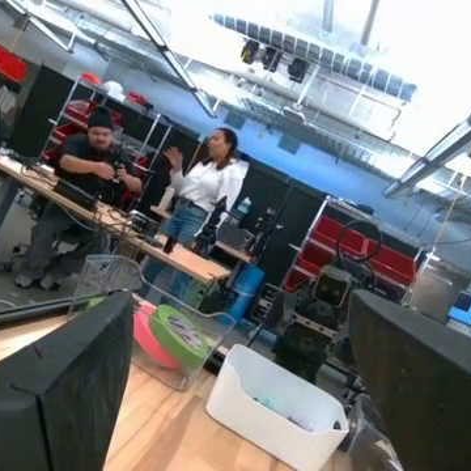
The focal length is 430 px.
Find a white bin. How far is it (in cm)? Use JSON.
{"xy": [253, 378], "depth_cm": 71.4}
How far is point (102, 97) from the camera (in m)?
4.826
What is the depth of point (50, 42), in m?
4.826
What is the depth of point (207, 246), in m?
3.270
